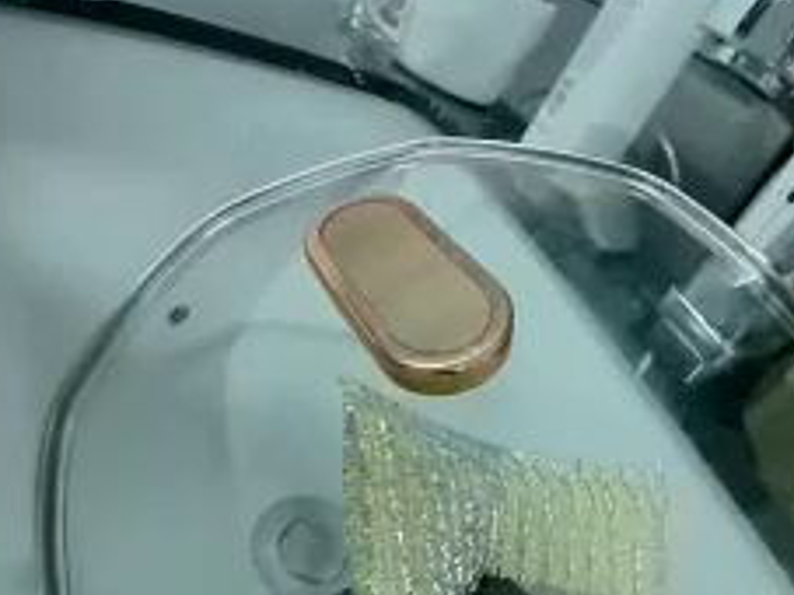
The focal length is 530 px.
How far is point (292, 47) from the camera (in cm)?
29.1
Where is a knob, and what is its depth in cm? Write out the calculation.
Position in the image: (410, 295)
Edges: (357, 333), (467, 252)
Apparent size = √((467 - 357)² + (333 - 252)²) = 137 px
True size ≈ 3.6 cm
Distance = focal length · true size / apparent size = 530 · 3.6 / 137 = 13.9 cm
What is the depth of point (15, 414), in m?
0.178
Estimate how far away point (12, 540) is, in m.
0.149
